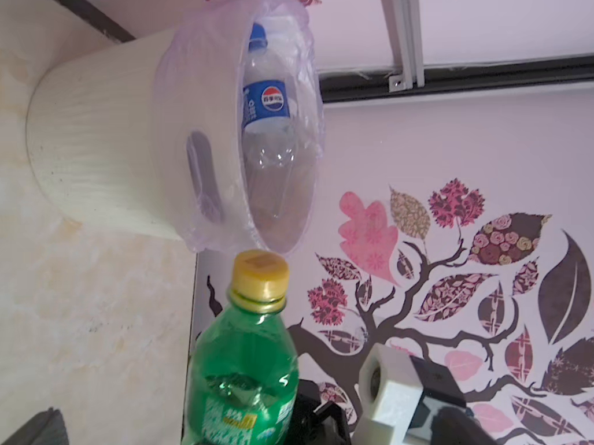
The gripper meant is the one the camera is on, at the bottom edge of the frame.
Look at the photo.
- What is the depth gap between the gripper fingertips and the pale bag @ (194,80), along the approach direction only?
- It's 29.5 cm.
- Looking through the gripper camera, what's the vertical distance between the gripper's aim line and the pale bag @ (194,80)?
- Just 3.1 cm up.
